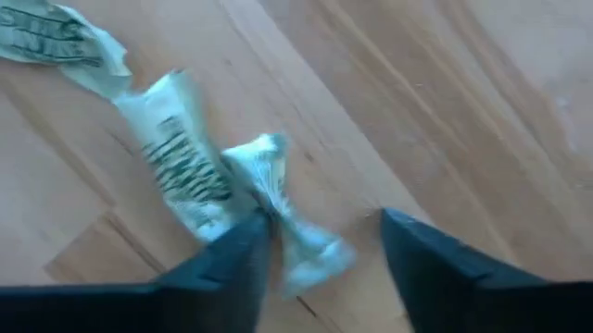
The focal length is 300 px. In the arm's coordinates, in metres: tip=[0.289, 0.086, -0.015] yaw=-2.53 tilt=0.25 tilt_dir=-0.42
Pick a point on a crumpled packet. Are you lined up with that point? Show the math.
Crumpled packet: pixel (277, 200)
Spot straight below the gripper: (330, 218)
Offset right in the image ≈ -0.018 m
Offset up in the image ≈ 0.009 m
Image right, in the arm's axes = (cos(yaw), sin(yaw)) = (cos(-2.53), sin(-2.53)) = (-0.819, -0.574)
Image up, in the arm's axes = (-sin(yaw), cos(yaw)) = (0.574, -0.819)
Move = offset right × image right + offset up × image up = -0.018 × (-0.819, -0.574) + 0.009 × (0.574, -0.819) = (0.020, 0.003) m
New position = tip + move = (0.289, 0.086) + (0.020, 0.003) = (0.309, 0.089) m
Length of the move = √(0.020² + 0.003²) = 0.02022 m
Lined up (within 0.02 m)? 0.02022 ≥ 0.02, so no
